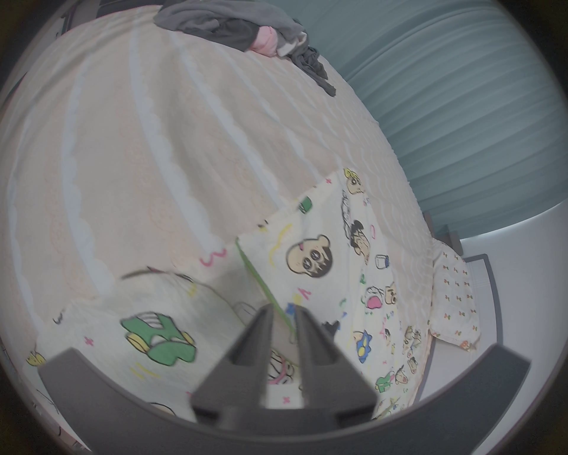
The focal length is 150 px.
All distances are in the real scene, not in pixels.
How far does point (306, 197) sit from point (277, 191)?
33 mm

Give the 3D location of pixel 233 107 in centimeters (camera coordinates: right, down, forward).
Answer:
(-5.6, -13.8, 14.4)

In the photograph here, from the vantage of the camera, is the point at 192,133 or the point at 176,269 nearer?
the point at 176,269

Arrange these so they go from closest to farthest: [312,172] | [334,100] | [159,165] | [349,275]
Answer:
[159,165] → [349,275] → [312,172] → [334,100]

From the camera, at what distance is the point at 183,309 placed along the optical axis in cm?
7.7

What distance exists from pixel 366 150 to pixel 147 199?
1.537ft

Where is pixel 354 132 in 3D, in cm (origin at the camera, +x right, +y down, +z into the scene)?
(19.7, -26.0, 35.6)

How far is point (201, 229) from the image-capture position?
3.83 inches

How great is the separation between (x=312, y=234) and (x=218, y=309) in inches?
3.87

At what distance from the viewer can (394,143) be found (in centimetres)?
94.5

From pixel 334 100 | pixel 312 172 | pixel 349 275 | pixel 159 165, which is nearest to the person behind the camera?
pixel 159 165

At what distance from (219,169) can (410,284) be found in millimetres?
489

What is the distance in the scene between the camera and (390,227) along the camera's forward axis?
297 millimetres

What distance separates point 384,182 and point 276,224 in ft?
1.298

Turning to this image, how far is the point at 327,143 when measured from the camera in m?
0.234

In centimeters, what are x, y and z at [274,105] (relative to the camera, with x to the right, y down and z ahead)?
(-1.2, -17.9, 18.8)

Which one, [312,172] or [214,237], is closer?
[214,237]

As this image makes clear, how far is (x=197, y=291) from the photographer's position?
8.4 cm

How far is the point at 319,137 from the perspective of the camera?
0.738ft

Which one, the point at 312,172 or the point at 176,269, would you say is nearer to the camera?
the point at 176,269

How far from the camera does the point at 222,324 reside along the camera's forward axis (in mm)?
86

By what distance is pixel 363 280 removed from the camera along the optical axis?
176 mm

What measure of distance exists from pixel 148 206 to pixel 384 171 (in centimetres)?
55.8
